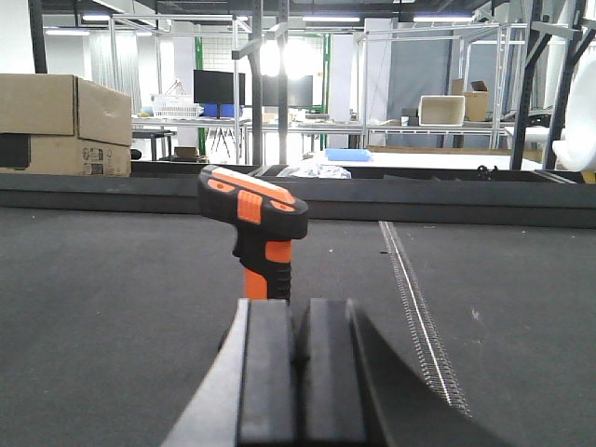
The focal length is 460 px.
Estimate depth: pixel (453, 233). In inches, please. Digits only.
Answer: 34.6
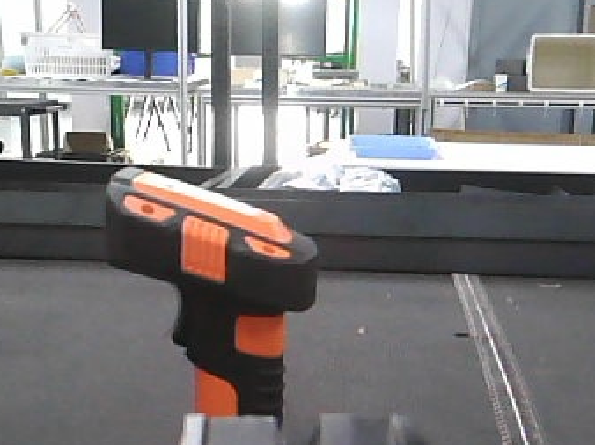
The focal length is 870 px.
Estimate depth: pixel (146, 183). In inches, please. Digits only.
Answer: 16.2
